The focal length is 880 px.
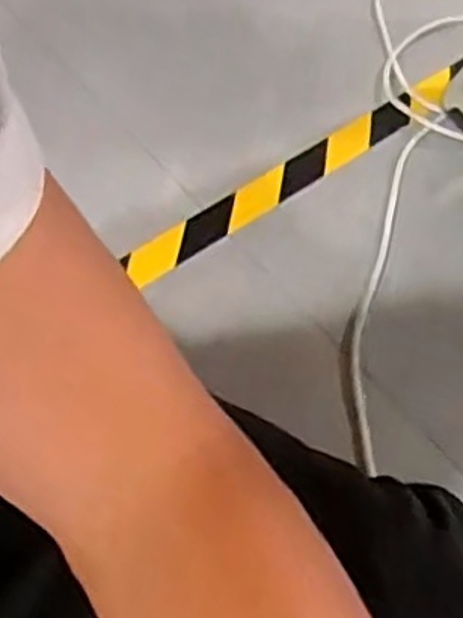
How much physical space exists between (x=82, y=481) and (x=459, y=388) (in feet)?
2.22

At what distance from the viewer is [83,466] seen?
0.25 m

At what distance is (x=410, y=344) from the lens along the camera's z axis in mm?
889

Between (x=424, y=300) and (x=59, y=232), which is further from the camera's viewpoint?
(x=424, y=300)

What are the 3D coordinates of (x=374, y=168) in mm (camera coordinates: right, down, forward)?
(167, -164, 1004)

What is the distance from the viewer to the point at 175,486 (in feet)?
0.83

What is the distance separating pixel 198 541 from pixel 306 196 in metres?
0.76

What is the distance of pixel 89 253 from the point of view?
0.827 feet

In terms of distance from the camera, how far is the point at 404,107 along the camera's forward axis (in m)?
1.05

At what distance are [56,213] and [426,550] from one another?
0.19 m

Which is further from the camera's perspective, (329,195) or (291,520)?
(329,195)

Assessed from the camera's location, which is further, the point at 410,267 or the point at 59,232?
the point at 410,267

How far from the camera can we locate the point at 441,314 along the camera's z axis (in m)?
0.89

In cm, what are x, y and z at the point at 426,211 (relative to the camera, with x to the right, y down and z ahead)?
(22.3, -11.1, 98.5)

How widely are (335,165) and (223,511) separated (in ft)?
2.69

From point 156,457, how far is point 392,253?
0.72 metres

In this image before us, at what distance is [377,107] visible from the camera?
1059 mm

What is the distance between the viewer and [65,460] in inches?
9.71

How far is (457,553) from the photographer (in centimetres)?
32.9

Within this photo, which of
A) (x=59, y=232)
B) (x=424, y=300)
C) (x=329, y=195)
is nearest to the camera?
(x=59, y=232)

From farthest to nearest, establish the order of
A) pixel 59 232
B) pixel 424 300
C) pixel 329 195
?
pixel 329 195
pixel 424 300
pixel 59 232

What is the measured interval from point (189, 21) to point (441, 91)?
1.206 feet

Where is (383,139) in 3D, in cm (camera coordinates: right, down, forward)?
(18.3, -20.3, 102.7)
